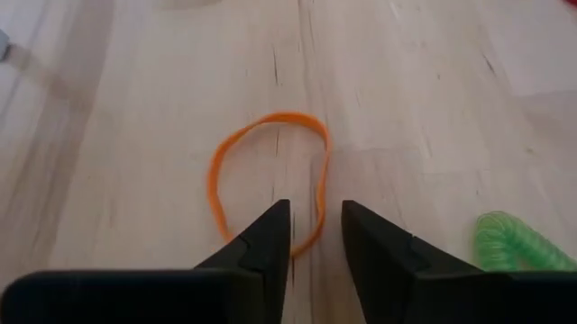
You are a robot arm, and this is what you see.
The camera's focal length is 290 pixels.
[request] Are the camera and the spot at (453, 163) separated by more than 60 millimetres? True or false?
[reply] True
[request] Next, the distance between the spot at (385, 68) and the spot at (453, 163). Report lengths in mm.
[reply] 55
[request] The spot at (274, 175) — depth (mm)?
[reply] 124
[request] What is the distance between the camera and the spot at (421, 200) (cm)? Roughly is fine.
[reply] 11
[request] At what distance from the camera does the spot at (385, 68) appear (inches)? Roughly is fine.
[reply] 6
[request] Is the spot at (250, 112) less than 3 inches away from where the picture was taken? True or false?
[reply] False
